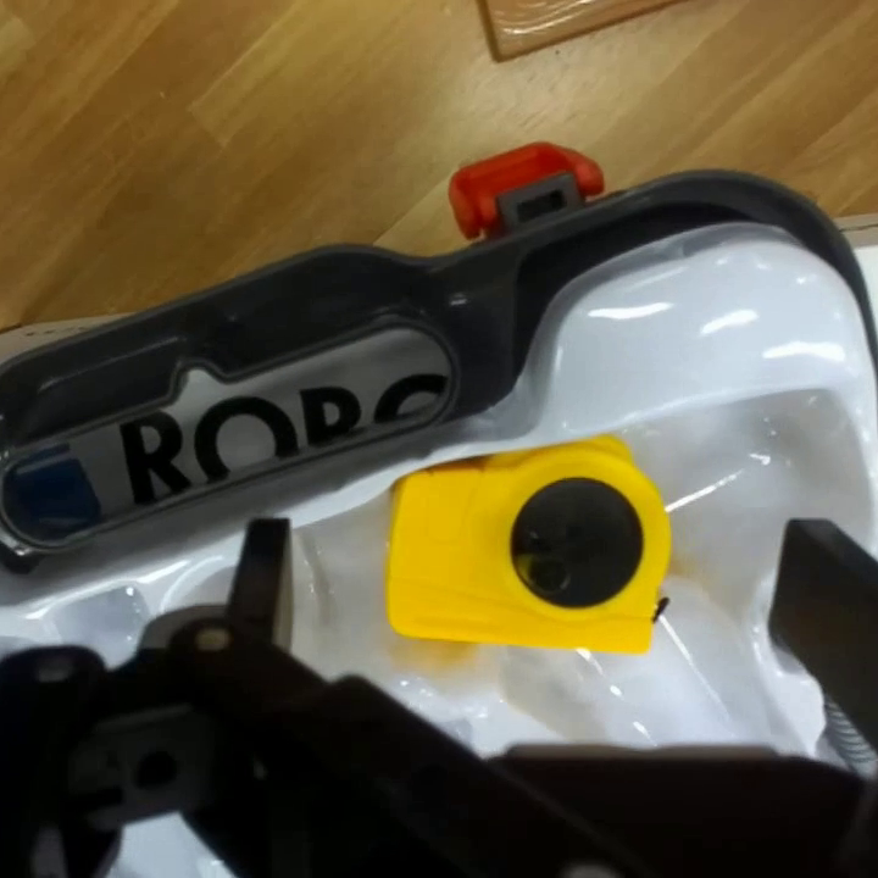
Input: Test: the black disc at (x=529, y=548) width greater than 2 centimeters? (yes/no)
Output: yes
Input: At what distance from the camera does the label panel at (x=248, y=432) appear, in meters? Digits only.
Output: 0.245
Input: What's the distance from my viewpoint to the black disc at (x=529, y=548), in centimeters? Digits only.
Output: 20.9
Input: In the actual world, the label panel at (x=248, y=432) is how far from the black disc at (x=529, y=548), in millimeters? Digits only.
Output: 84
